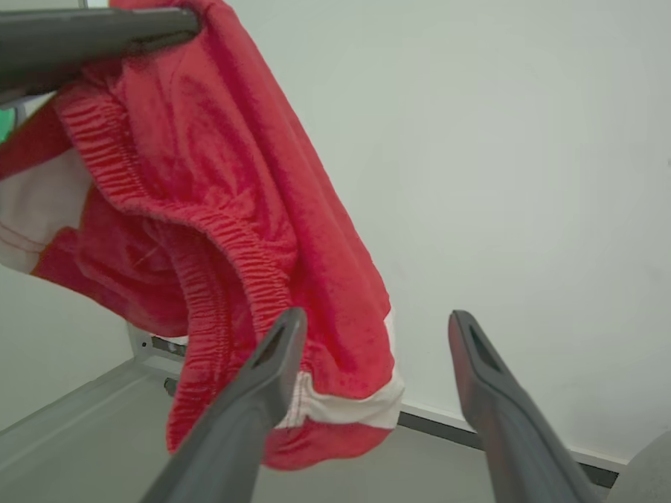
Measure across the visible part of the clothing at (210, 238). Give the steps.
Real span ≈ 18.8 cm
Endpoints: (67, 88), (391, 428)
Span in pixels = √((391 − 67)² + (428 − 88)²) = 470 px
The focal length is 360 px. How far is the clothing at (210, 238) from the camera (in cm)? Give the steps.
Depth = focal length × real span / span in pixels = 360 × 18.8 / 470 = 14.4 cm
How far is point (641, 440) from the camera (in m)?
0.631
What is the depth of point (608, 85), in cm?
48.8
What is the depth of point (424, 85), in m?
0.580
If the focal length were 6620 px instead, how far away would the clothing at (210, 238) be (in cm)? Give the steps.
Depth = focal length × real span / span in pixels = 6620 × 18.8 / 470 = 264.8 cm
